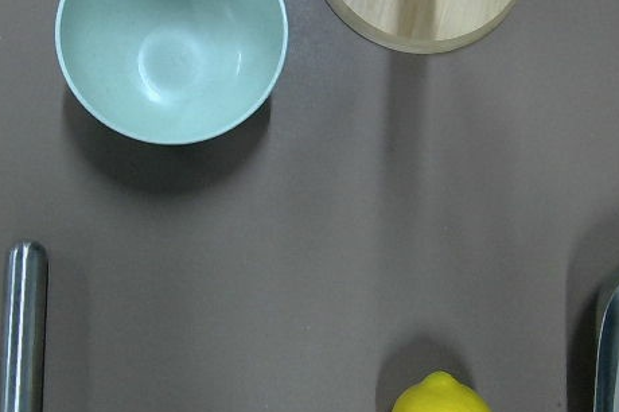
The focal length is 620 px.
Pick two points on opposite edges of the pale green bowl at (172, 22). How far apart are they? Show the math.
Physical size ~ 13.3 cm
Edges: (55, 32), (287, 32)
Size in the image = 287 - 55 = 232 px
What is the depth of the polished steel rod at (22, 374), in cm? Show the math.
Physical size ~ 2.5 cm
Edges: (0, 373), (42, 375)
Size in the image = sqrt((42 - 0)**2 + (375 - 373)**2) = 42 px
Distance = focal length * physical size / size in the image = 620 * 2.5 / 42 = 36.9 cm
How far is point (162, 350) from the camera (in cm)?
39.0
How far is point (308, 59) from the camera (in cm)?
41.9
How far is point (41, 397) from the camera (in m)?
0.374
